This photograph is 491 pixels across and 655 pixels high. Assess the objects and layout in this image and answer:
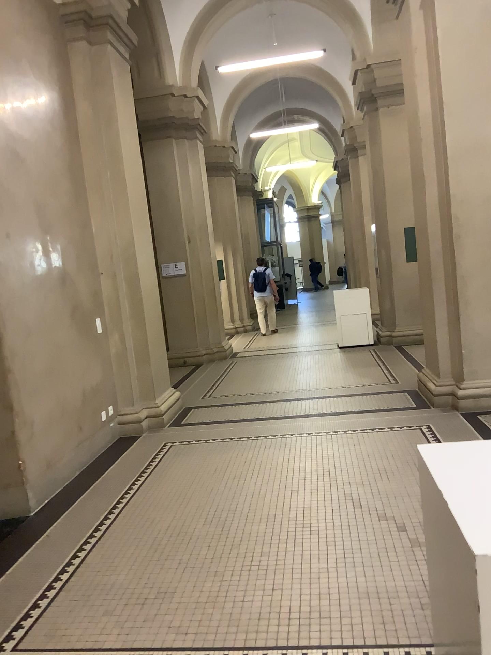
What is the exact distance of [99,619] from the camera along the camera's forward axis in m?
2.55

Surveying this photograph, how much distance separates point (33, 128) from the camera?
175 inches

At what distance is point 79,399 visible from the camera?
189 inches

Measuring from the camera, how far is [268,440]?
4867 millimetres

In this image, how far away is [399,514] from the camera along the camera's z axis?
3207 millimetres

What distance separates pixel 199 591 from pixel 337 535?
847 mm

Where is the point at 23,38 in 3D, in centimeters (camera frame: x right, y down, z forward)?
(-176, -224, 433)

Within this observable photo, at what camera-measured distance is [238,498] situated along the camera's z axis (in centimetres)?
370

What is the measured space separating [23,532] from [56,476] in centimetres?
76

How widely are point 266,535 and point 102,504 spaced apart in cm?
135

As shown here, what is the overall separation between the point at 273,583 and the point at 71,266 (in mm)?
3346

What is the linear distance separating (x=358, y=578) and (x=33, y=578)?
1733 mm

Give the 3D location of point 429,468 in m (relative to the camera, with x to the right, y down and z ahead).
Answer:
(0.48, 0.38, 1.40)

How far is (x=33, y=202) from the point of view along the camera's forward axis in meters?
4.29

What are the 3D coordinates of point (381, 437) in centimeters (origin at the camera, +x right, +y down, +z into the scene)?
(115, 99, 458)

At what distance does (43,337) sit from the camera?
428cm

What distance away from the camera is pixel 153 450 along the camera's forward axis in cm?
493
